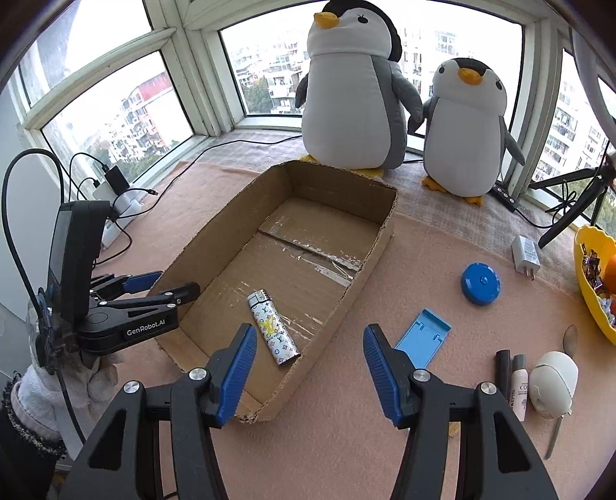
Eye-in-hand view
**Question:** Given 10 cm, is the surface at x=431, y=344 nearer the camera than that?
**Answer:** no

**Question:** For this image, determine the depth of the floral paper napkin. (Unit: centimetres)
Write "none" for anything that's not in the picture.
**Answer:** none

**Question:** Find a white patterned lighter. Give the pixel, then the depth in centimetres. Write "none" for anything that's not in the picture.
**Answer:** x=272, y=327, 21.6 cm

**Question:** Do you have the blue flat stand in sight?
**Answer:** yes

